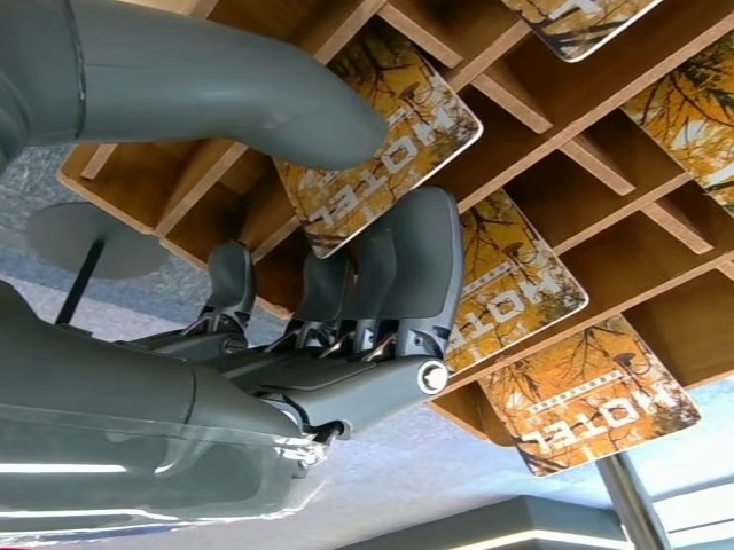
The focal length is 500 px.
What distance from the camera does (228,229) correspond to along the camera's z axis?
0.189 metres

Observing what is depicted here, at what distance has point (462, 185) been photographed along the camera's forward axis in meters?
0.154

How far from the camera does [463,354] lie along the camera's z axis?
0.162 metres

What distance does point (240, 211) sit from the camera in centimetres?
19.8

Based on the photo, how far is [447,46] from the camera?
0.124 meters

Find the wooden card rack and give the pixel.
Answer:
[568, 149]
